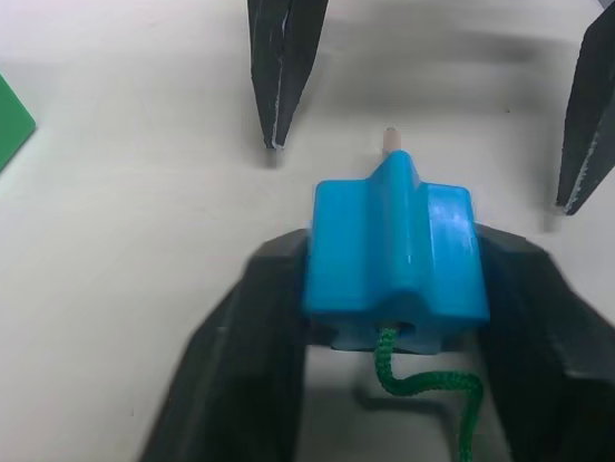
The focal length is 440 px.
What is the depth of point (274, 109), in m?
0.11
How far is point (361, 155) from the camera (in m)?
0.12
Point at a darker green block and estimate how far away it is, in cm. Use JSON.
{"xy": [11, 123], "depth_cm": 11.4}
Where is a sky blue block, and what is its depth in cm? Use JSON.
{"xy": [393, 260], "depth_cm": 7.3}
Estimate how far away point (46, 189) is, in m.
0.11
